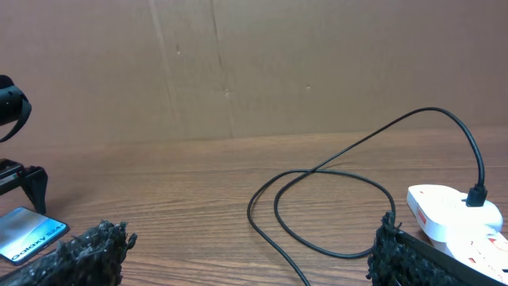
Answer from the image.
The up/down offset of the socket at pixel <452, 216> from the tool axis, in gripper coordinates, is 11.2 cm down.
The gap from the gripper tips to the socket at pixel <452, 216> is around 27.9 cm.
